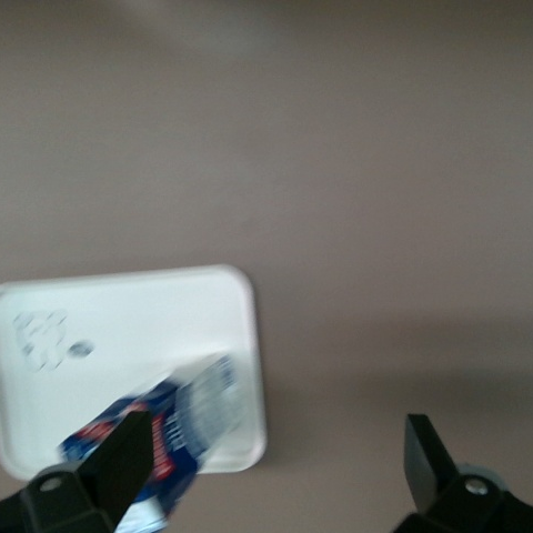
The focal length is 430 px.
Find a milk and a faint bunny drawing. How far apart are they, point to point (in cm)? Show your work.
Milk: pixel (180, 428), depth ≈ 31.4 cm
Faint bunny drawing: pixel (42, 339), depth ≈ 47.4 cm
Offset in the image plane ≈ 20.7 cm
Depth offset = 47.4 − 31.4 = 16.0 cm
Total distance = √(offset in the image plane² + depth offset²) = √(20.7² + 16.0²) = 26.2 cm
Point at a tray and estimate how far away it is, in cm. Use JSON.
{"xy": [121, 322], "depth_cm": 46.4}
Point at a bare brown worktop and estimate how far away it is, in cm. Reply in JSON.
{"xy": [420, 199], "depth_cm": 43.0}
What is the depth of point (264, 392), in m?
0.454
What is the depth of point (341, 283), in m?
0.441
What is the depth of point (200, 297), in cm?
45.4
